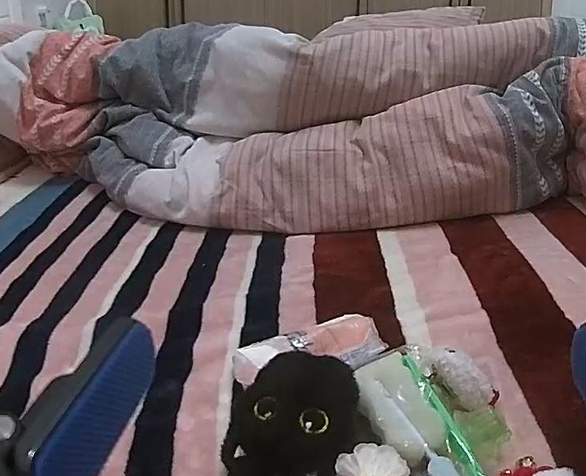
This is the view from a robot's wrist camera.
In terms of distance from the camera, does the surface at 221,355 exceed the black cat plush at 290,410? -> yes
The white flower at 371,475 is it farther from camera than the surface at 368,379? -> no
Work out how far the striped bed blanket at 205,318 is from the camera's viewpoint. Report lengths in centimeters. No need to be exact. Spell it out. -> forty-six centimetres
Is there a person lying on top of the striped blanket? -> No, nobody is visible.
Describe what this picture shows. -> A black plush toy with yellow-ringed eyes sits among small packages and other items on a bed with a striped blanket, with a bunched-up patterned duvet behind and blue gripper jaws at the edges.
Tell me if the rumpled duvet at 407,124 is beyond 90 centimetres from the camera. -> no
